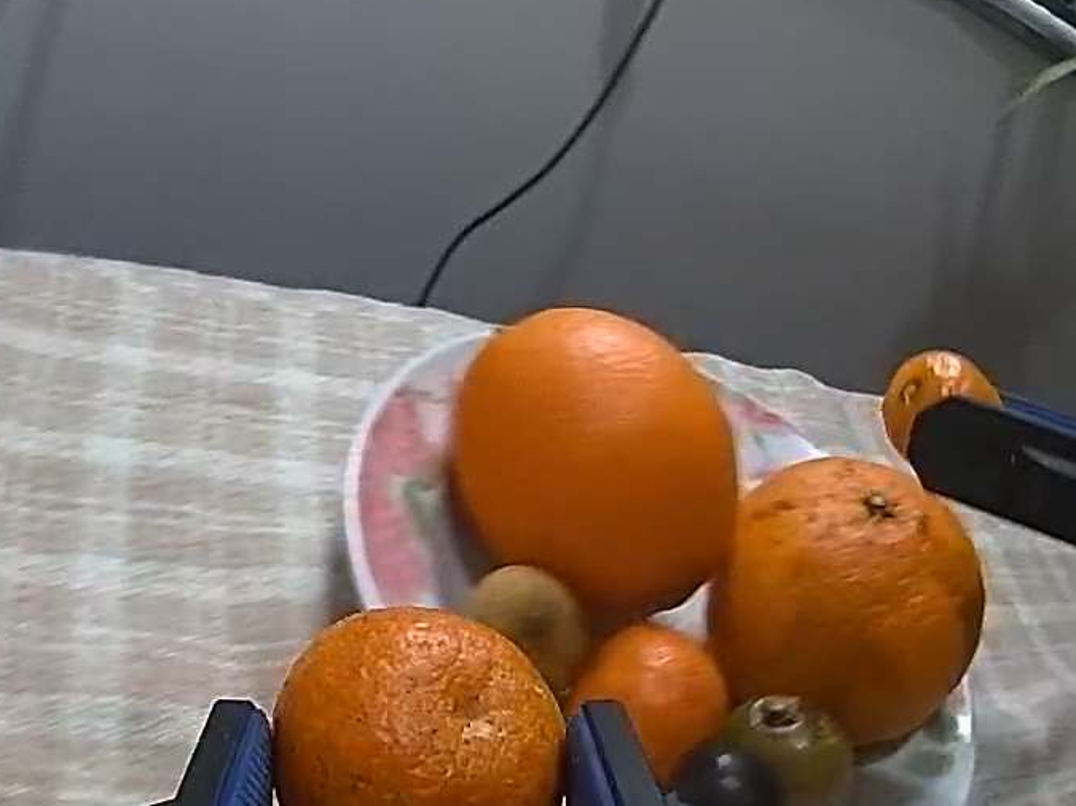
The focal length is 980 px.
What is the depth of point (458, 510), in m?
0.244
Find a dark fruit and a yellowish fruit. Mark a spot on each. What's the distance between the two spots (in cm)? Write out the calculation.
Dark fruit: at (718, 779), depth ≈ 17.8 cm
Yellowish fruit: at (522, 607), depth ≈ 20.4 cm
Gap in the image plane ≈ 4.8 cm
Depth gap = 20.4 − 17.8 = 2.6 cm
Straight-line distance = √(gap in the image plane² + depth gap²) = √(4.8² + 2.6²) = 5.5 cm
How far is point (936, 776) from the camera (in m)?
0.216
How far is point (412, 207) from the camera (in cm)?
48.2
